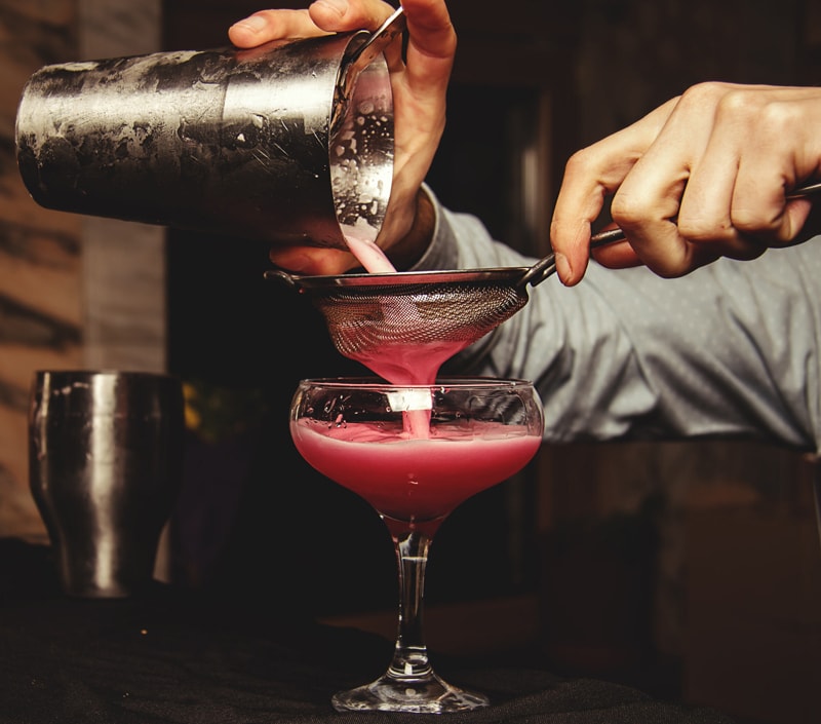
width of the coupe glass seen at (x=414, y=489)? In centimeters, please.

Best guess: 8.7 centimeters.

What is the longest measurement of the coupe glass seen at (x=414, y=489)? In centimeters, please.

That's around 12.7 centimeters.

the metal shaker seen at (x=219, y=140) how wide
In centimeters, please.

It's about 7.8 centimeters across.

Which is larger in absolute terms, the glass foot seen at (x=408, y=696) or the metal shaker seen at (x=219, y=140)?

I'd go with the metal shaker.

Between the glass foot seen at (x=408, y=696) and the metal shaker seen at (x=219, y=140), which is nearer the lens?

The glass foot, I think.

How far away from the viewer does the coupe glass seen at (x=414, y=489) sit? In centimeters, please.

Roughly 60.9 centimeters.

